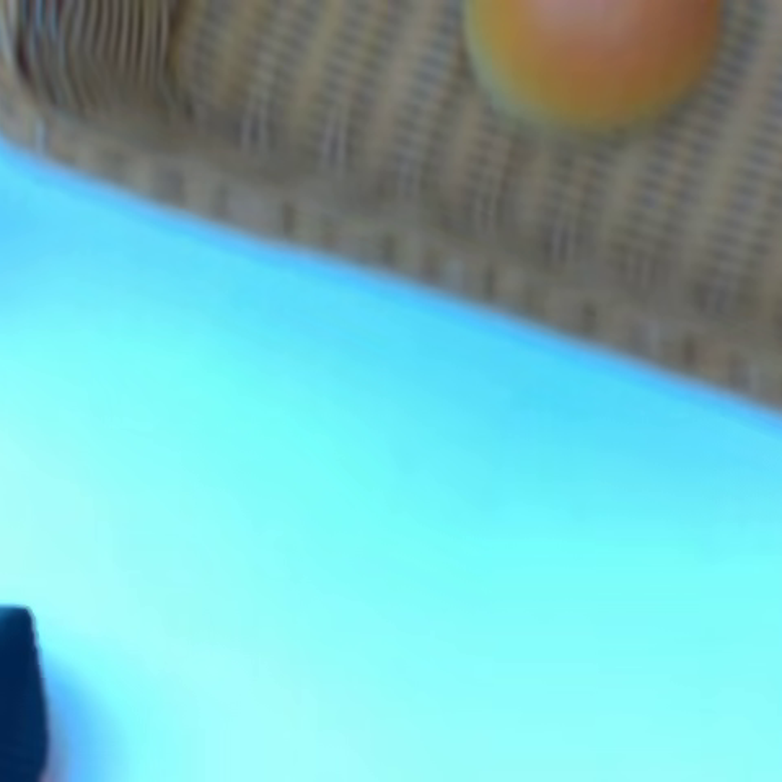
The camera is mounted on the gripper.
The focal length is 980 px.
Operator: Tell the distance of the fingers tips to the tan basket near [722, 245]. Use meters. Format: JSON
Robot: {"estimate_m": 0.211}
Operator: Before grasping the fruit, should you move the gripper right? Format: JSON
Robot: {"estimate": true}
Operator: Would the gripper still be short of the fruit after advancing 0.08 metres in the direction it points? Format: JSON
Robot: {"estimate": true}
